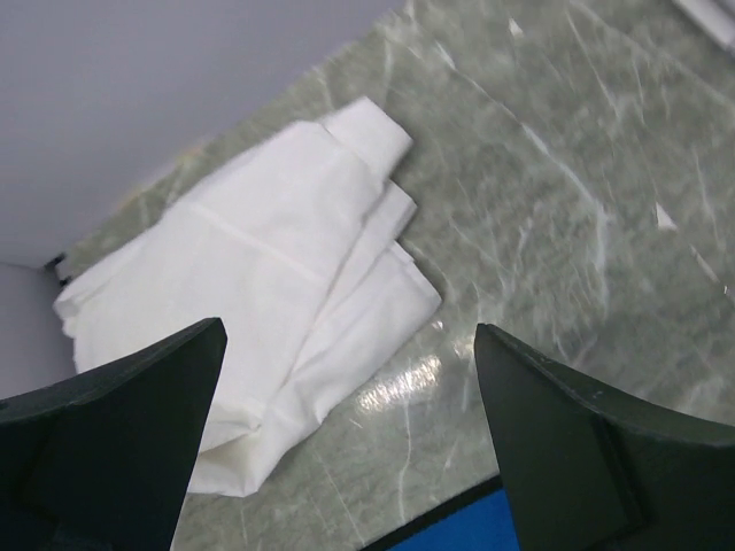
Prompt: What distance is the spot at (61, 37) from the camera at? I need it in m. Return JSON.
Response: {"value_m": 0.321}

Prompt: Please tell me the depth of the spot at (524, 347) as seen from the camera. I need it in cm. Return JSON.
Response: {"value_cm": 11.8}

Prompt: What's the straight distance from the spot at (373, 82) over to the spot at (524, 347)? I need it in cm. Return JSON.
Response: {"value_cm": 34.9}

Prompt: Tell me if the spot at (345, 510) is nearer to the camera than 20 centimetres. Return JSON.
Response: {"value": false}

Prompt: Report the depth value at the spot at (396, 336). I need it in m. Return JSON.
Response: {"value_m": 0.349}

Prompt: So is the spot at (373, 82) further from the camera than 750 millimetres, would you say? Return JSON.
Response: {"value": false}

